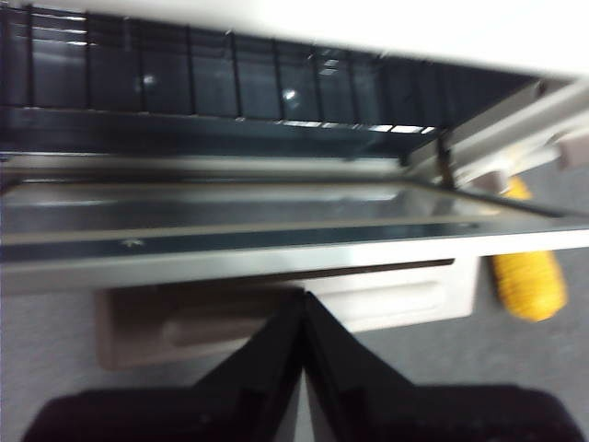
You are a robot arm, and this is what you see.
What's the sideways correction so the jaws line up with the yellow corn-like cob?
right: 18.7 cm
I need the approach-axis distance from the fingertips to the yellow corn-like cob.
20.1 cm
